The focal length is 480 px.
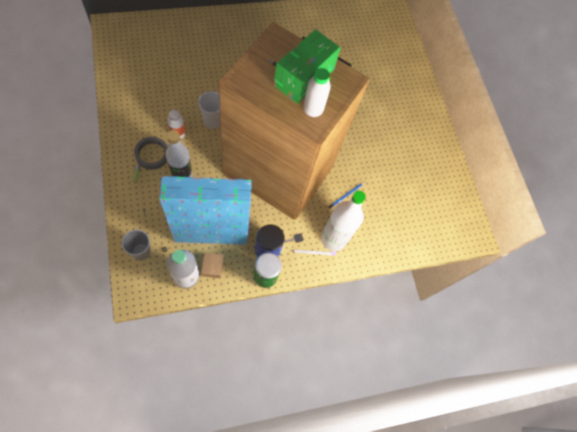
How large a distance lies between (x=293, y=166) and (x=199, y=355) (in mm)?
1041

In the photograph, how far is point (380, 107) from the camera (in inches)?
61.40

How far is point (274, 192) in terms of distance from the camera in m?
1.298

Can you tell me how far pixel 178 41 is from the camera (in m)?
1.568

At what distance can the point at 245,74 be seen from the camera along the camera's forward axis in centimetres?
102.7

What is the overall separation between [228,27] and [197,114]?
36.0 cm

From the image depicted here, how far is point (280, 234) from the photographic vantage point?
1.243 meters

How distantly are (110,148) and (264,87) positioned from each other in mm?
610

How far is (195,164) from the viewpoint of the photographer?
1412mm

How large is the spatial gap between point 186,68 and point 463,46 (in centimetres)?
86.4

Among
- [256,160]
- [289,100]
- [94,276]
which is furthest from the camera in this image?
[94,276]

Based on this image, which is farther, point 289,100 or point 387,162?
point 387,162

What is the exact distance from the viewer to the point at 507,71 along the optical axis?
100.19 inches

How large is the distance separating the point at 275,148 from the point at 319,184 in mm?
340

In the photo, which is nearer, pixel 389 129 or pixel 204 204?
pixel 204 204

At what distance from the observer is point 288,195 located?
1.264 m

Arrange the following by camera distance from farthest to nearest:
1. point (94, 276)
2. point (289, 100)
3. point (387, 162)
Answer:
point (94, 276) → point (387, 162) → point (289, 100)

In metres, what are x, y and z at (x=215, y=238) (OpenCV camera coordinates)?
(-0.197, 0.059, 1.285)

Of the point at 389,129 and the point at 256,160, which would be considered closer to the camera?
the point at 256,160

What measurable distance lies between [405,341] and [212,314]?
792mm

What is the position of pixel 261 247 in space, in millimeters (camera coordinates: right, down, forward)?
(-68, 82, 1229)

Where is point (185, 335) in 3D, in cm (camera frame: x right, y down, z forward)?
(-40.4, 46.7, 187.0)

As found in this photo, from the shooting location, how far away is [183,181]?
1.058 metres
